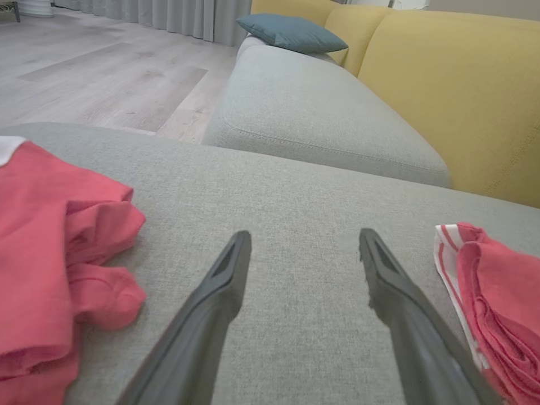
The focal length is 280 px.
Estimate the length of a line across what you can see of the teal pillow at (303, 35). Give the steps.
Physical size ~ 64.6 cm
Edges: (238, 19), (347, 47)
Size in the image = sqrt((347 - 238)**2 + (47 - 19)**2) = 113 px
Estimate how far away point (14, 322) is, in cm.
9.4
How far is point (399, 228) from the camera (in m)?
0.280
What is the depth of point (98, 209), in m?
0.151
